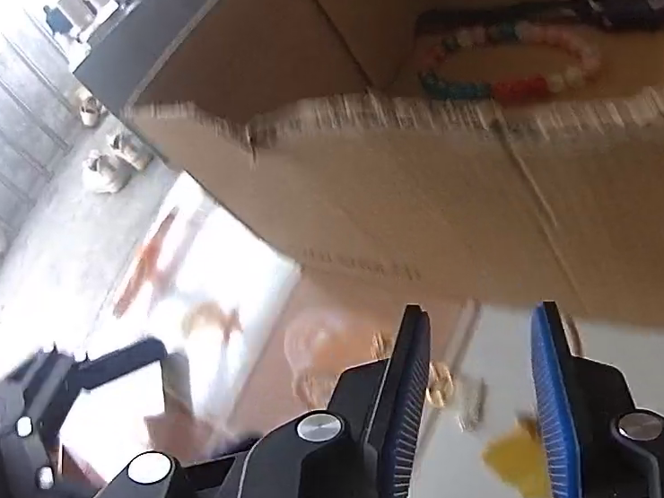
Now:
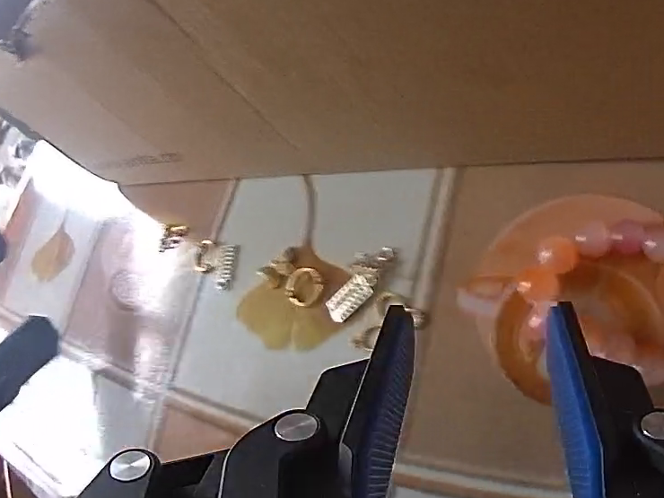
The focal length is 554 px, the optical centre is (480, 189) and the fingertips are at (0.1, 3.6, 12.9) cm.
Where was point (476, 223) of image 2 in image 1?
out of view
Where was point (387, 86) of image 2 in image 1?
out of view
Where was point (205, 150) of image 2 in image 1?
[459, 278]
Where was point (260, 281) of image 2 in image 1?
[514, 428]
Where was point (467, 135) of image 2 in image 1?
out of view
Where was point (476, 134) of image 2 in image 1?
out of view
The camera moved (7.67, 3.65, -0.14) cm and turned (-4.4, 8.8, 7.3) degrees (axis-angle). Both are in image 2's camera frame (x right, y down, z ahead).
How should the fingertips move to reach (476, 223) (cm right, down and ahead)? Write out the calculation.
Match in image 1: out of view, so can't triangulate
Depth ≈ 17.7 cm
Right of the camera = (x − centre x) × depth ÷ focal length = (476 − 480) × 17.7 ÷ 554 = -0.1 cm
Down from the camera = (y − centre y) × depth ÷ focal length = (223 − 189) × 17.7 ÷ 554 = 1.1 cm
Offset = (right, down, depth) − fingertips = (-0.1, 1.1, 17.7) − (0.1, 3.6, 12.9) = (-0.2, -2.5, 4.8) cm
Is that point where the fingertips would close? no
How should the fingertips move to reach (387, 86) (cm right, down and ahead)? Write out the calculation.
Match in image 1: out of view, so can't triangulate
Depth ≈ 15.3 cm
Right of the camera = (x − centre x) × depth ÷ focal length = (387 − 480) × 15.3 ÷ 554 = -2.6 cm
Down from the camera = (y − centre y) × depth ÷ focal length = (86 − 189) × 15.3 ÷ 554 = -2.8 cm
Offset = (right, down, depth) − fingertips = (-2.6, -2.8, 15.3) − (0.1, 3.6, 12.9) = (-2.7, -6.4, 2.4) cm
Is that point where the fingertips would close? no
